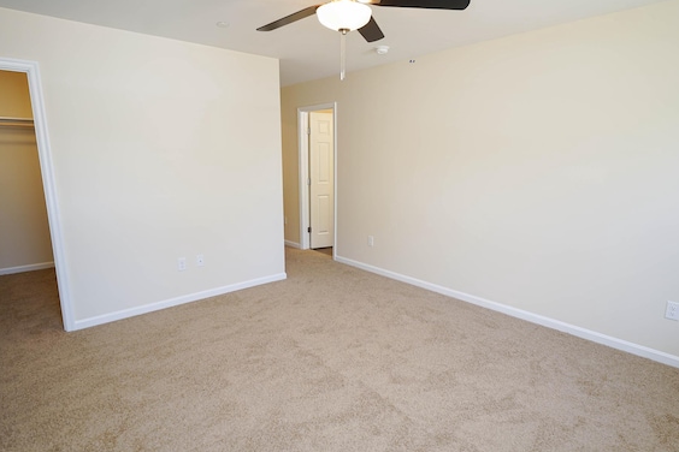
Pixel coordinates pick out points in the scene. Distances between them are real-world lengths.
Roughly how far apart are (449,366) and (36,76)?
359cm

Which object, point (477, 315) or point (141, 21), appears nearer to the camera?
point (141, 21)

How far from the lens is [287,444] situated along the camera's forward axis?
1.84m

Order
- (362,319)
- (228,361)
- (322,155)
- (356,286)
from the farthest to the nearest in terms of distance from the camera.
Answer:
(322,155), (356,286), (362,319), (228,361)

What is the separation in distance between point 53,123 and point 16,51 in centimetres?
50

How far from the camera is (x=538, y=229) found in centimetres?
302

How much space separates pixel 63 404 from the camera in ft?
7.04

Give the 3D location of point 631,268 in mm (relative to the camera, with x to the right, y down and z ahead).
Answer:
(2111, 310, 2582)

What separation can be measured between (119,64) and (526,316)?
4024 millimetres

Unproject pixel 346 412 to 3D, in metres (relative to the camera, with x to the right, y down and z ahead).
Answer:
(0.04, 1.06, 2.05)

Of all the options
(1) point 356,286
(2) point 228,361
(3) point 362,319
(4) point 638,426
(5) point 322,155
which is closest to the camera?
(4) point 638,426

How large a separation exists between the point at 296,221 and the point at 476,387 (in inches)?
153

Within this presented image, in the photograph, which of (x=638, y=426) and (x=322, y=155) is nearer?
(x=638, y=426)

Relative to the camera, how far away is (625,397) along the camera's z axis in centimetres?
215

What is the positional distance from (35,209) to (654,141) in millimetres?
6270

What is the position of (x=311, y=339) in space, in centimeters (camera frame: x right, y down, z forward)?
(-22, 90, 290)

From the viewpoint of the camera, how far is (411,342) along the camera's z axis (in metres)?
2.83

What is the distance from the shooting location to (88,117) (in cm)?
293

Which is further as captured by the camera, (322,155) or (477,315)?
(322,155)

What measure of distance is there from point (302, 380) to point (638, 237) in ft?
8.29

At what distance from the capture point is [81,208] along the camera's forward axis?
2985mm

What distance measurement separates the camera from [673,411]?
2.02 m

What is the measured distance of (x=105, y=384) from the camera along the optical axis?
2.34 m
